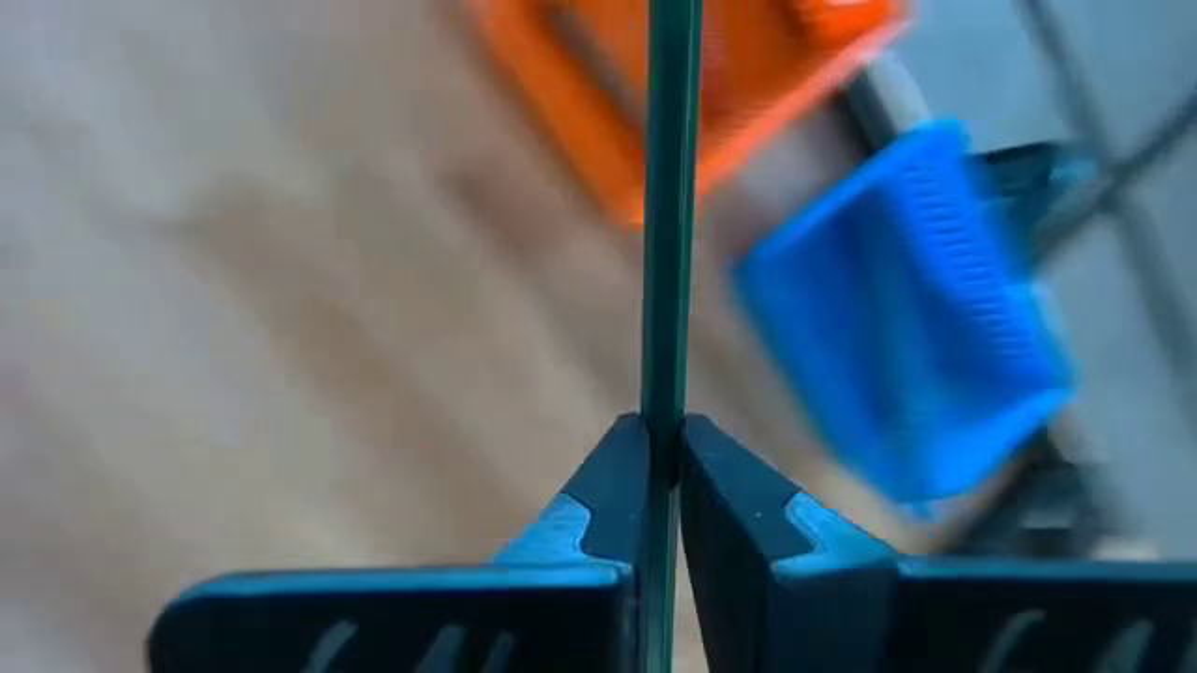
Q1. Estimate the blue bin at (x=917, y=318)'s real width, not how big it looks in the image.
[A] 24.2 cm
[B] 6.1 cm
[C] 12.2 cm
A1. [C] 12.2 cm

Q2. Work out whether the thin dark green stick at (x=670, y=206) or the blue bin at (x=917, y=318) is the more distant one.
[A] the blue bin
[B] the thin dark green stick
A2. [A] the blue bin

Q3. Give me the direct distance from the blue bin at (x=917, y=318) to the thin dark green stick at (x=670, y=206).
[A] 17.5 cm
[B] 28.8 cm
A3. [B] 28.8 cm

